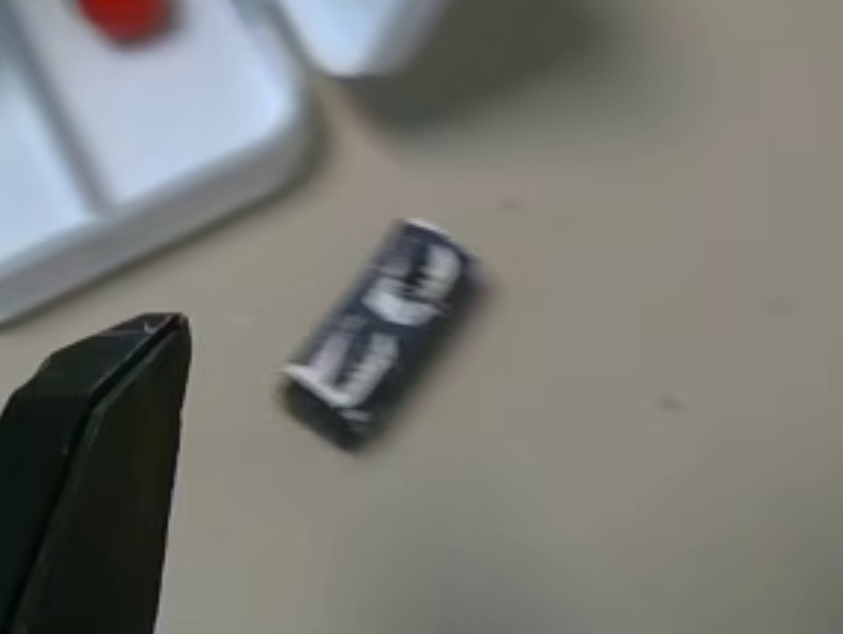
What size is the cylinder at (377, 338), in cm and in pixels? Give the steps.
Physical size ≈ 4.3 cm
Opposite edges: (313, 423), (452, 240)
Size in pixels = √((452 − 313)² + (423 − 240)²) = 230 px
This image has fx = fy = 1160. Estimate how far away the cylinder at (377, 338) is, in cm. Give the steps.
Depth = focal length × physical size / size in pixels = 1160 × 4.3 / 230 = 21.7 cm
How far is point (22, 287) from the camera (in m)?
0.217
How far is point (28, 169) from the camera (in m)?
0.227
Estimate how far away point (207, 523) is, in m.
0.206
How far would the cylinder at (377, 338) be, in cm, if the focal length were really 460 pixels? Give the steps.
Depth = focal length × physical size / size in pixels = 460 × 4.3 / 230 = 8.6 cm
